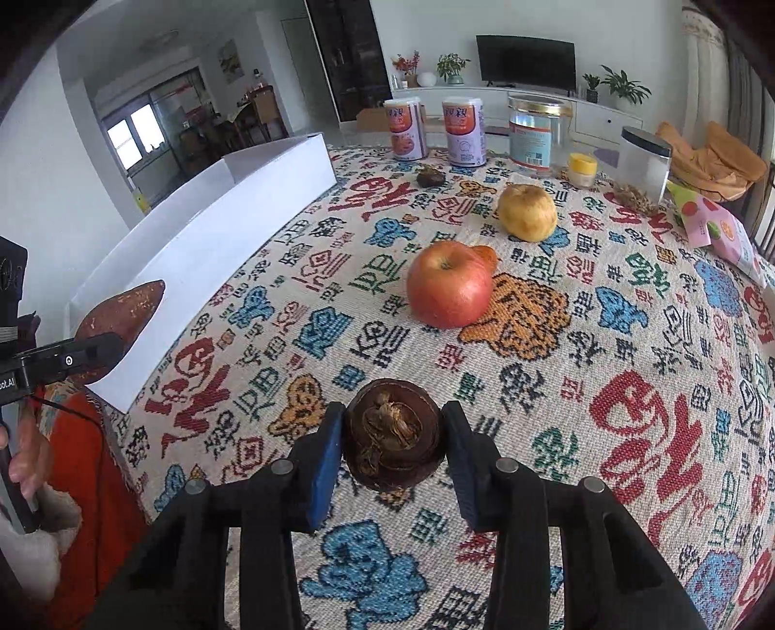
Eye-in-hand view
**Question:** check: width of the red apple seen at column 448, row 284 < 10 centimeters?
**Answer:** yep

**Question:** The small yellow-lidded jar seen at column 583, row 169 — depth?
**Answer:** 32.3 centimeters

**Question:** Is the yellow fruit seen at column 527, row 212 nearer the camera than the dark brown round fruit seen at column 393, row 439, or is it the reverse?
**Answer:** the dark brown round fruit

